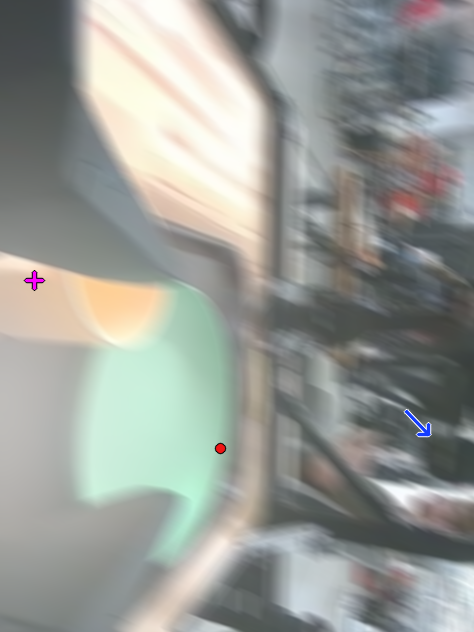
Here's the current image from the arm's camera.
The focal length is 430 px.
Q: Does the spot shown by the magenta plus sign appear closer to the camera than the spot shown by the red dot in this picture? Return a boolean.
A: true
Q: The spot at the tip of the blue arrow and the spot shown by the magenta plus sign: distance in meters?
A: about 0.379 meters
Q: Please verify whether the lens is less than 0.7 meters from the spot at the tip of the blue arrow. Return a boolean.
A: true
